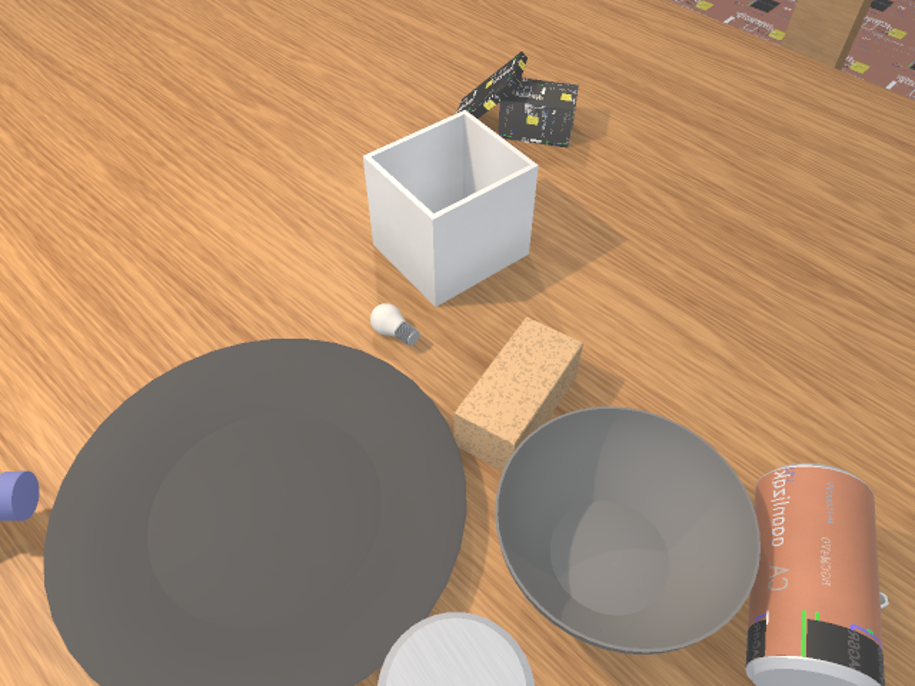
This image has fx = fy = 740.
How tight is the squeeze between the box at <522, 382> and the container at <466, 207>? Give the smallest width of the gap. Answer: 77 mm
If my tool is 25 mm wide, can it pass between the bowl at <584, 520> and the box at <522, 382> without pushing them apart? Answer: nope
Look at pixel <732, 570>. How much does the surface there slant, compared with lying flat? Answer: 63°
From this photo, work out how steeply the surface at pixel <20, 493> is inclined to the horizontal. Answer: 89°
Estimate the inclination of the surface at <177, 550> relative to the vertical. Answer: 90°
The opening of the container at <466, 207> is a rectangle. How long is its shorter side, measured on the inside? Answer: 82 mm
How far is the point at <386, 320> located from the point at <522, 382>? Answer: 123 mm
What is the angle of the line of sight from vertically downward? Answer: 38°
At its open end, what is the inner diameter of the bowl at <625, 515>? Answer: 145 mm
